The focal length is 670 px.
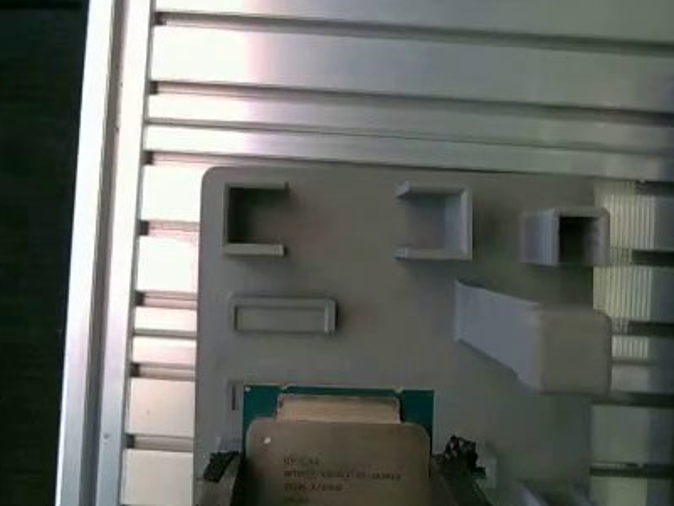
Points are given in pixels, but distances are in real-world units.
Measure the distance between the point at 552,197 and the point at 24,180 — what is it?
1054mm

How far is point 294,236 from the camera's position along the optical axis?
1.208 ft

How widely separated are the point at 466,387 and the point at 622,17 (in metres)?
0.227

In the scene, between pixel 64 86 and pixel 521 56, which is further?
pixel 64 86

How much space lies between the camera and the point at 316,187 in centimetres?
36.8

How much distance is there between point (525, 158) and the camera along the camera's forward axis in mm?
380

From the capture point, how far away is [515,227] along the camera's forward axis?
37.5cm

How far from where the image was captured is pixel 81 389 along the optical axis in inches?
14.47

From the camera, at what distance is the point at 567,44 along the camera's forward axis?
1.258ft

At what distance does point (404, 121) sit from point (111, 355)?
0.690 feet

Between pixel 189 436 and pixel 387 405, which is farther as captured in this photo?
pixel 189 436

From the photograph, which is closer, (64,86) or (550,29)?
(550,29)

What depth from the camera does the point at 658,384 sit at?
0.387 metres

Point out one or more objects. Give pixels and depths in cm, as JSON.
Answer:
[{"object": "cpu", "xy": [331, 476], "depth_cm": 15.6}, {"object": "grey fixture plate", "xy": [432, 308], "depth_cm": 37.3}]

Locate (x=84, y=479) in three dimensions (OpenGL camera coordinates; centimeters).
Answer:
(-14.2, -12.8, -37.2)

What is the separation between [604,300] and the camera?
1.261ft

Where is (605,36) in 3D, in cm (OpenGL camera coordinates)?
(15.2, 12.3, -38.0)

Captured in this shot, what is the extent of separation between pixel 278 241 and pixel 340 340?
64mm
